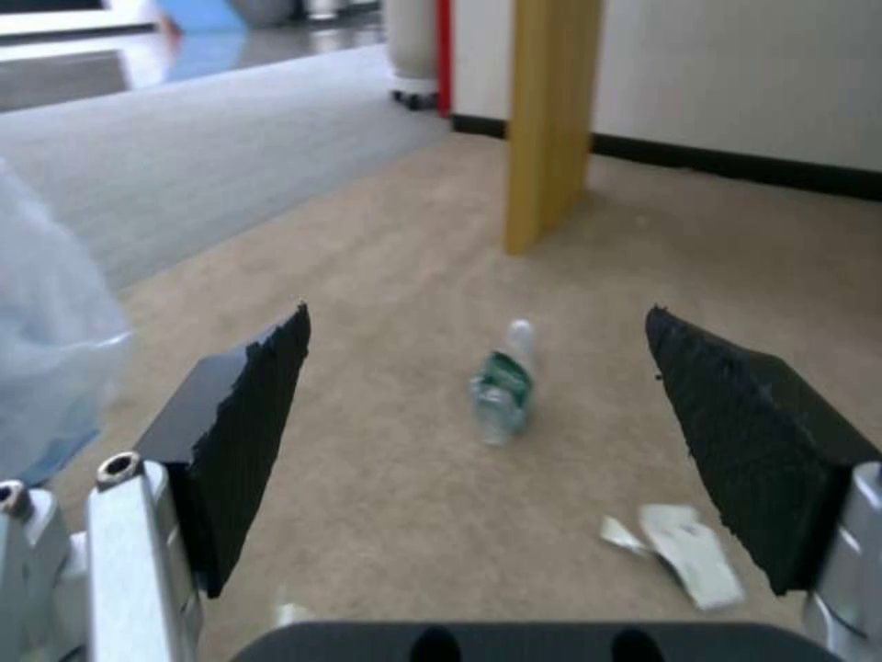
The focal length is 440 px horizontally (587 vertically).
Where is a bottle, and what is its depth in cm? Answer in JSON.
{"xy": [503, 382], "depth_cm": 51.5}
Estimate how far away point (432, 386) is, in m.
0.59
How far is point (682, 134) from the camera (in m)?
1.18
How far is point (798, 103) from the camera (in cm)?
101.9
